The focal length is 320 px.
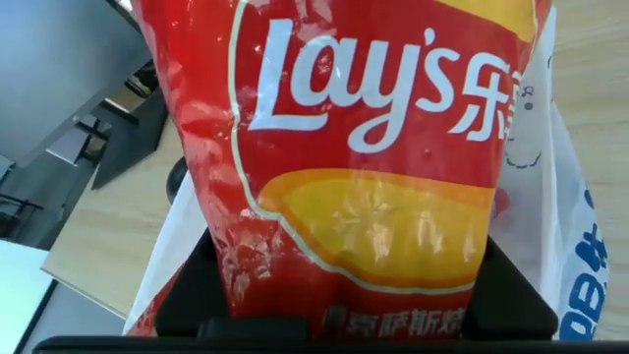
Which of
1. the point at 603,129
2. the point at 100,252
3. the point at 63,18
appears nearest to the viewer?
the point at 603,129

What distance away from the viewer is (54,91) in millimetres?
529

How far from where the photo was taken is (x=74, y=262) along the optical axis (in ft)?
1.93

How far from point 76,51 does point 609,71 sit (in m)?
0.60

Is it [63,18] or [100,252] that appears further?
[100,252]

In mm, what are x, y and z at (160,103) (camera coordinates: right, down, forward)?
(-306, -151, 637)

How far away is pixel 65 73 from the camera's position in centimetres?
49.5

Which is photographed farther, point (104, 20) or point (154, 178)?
point (154, 178)

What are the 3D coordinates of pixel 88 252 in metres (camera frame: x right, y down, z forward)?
(-0.404, 0.129, 0.573)

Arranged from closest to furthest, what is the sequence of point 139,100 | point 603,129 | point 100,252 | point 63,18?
point 603,129 → point 63,18 → point 100,252 → point 139,100

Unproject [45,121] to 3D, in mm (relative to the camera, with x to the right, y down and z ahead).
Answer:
(-503, -110, 596)

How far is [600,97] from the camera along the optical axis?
0.20m

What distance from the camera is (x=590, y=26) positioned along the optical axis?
224 mm

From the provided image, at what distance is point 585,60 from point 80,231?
79.4cm

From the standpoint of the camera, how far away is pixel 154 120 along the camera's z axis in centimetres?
62.2

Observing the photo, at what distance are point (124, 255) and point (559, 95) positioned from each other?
57.0 centimetres

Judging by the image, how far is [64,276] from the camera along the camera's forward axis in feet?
1.90

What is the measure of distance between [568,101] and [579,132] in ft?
0.08

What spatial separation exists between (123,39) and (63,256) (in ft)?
1.47

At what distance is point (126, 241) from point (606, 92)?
23.56 inches

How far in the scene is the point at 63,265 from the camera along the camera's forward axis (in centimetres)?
60.6

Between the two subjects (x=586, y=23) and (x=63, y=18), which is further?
(x=63, y=18)

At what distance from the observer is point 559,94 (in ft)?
0.72
